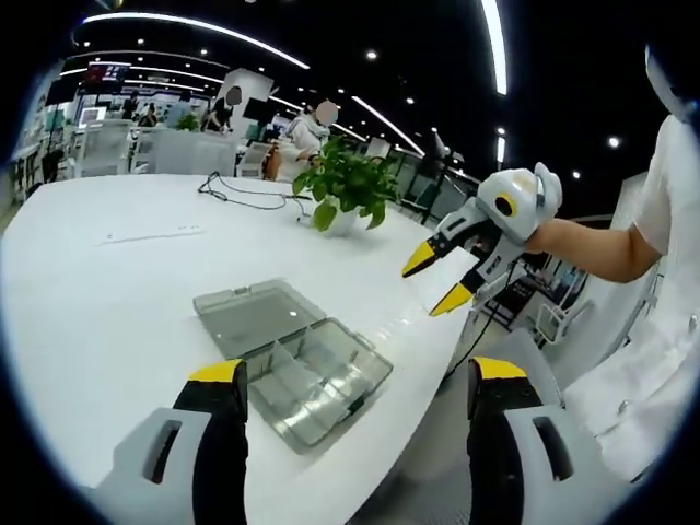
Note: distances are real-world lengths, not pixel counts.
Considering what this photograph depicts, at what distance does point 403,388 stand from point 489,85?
369.5 centimetres

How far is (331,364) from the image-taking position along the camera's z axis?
0.29 metres

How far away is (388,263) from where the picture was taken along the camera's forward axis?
746 millimetres

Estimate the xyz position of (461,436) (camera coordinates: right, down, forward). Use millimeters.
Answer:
(135, 224, 207)

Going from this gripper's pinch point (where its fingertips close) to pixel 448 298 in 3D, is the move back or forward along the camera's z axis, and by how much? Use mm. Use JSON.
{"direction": "forward", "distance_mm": 107}

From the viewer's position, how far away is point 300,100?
4.64 meters

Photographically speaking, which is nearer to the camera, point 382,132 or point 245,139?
point 245,139

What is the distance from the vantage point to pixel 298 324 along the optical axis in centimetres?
30.5

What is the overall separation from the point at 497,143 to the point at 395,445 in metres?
5.05

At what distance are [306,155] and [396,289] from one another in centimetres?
116.2

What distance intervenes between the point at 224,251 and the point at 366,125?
5.80 metres

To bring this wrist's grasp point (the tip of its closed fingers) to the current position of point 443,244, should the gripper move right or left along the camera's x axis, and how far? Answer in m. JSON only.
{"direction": "right", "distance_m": 0.096}

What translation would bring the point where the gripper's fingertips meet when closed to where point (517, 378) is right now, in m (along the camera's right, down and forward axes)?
(0.070, -0.005, -0.041)

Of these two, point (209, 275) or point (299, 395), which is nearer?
point (299, 395)

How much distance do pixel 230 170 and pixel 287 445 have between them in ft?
4.04

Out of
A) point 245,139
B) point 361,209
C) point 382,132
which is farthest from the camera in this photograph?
point 382,132

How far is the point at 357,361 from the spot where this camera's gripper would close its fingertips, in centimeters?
19.9

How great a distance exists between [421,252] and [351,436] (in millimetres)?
226

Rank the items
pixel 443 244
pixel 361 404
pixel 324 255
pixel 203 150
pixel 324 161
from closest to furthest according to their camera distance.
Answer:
pixel 361 404 → pixel 443 244 → pixel 324 255 → pixel 324 161 → pixel 203 150

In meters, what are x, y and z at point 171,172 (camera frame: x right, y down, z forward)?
(-0.850, -0.413, 0.754)

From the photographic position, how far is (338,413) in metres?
0.23

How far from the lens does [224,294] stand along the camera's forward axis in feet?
0.94

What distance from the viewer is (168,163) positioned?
72.7 cm

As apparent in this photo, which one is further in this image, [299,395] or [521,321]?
[521,321]

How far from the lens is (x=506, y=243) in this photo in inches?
8.49

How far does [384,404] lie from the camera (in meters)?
0.26

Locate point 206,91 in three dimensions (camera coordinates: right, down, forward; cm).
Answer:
(-367.5, -420.5, 360.3)
